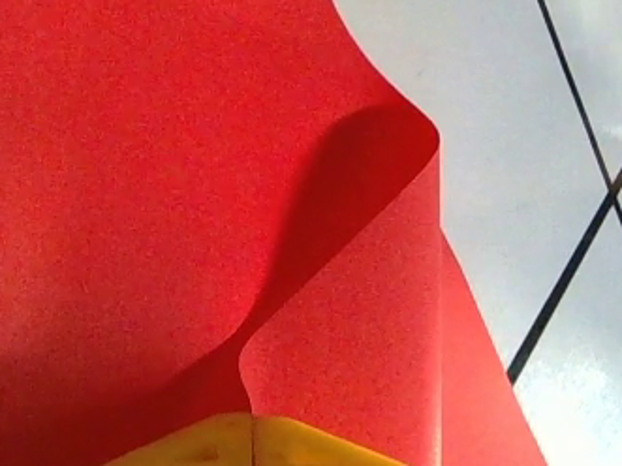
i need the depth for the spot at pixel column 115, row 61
About 9.5 centimeters.

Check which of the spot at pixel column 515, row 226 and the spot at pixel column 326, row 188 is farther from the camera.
The spot at pixel column 515, row 226.

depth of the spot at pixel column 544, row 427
About 17.1 centimeters.

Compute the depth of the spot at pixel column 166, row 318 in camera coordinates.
About 9.7 centimeters.

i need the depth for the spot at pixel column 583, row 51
About 21.4 centimeters.

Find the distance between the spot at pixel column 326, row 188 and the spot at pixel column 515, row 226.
About 6.6 centimeters.

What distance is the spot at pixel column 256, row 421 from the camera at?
About 8.9 centimeters.

